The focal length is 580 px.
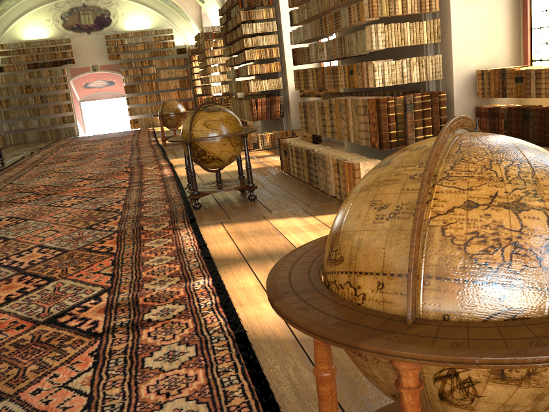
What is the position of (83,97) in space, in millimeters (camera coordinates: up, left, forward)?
(6077, 10737, 32486)

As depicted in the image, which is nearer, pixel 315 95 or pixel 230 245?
pixel 230 245

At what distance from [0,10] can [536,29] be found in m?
27.7

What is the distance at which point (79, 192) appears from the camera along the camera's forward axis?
10.7 metres

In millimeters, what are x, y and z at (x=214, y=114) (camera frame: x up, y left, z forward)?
(1248, 817, 7899)

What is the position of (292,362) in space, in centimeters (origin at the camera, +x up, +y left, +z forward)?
(-92, -10, 336)

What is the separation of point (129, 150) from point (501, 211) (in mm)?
17457

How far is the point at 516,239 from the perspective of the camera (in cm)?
141

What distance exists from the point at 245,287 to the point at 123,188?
6.44m

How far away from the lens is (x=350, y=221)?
169 centimetres

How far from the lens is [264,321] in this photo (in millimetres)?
3986

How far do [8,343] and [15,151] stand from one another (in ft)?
72.7

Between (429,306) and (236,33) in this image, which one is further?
(236,33)

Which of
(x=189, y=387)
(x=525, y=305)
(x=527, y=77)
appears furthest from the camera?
(x=527, y=77)

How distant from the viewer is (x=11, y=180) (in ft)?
45.1

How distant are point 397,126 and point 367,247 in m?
5.32

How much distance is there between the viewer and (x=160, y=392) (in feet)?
10.3

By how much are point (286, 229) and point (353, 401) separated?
3.62 metres

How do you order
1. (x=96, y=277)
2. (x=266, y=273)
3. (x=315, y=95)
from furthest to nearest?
(x=315, y=95)
(x=96, y=277)
(x=266, y=273)

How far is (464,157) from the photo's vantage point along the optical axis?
1.58 m

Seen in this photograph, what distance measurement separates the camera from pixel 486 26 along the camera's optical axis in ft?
22.2

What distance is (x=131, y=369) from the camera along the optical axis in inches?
135

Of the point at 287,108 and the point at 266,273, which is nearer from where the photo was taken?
the point at 266,273
